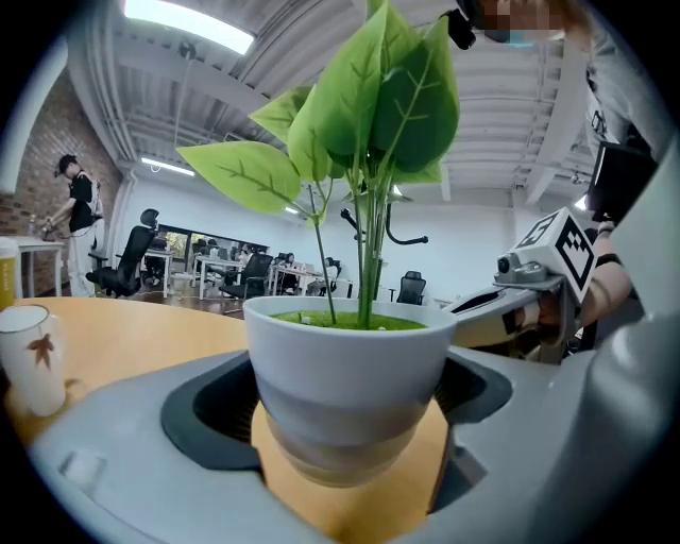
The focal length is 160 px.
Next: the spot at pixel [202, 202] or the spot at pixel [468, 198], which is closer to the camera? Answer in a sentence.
For the spot at pixel [202, 202] versus the spot at pixel [468, 198], closer to the camera is the spot at pixel [468, 198].
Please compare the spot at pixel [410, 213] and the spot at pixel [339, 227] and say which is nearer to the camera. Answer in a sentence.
Of the spot at pixel [339, 227] and the spot at pixel [410, 213], the one nearer the lens is the spot at pixel [410, 213].
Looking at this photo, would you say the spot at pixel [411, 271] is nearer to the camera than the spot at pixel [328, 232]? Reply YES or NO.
YES
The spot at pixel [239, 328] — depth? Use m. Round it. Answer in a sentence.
The depth at the spot at pixel [239, 328] is 0.3 metres.
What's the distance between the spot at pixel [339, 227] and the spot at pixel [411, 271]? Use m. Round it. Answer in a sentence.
Taking depth into account, the spot at pixel [339, 227] and the spot at pixel [411, 271] are 2.4 metres apart.
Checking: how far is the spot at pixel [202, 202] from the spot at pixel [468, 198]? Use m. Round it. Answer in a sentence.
The distance of the spot at pixel [202, 202] from the spot at pixel [468, 198] is about 6.5 metres.
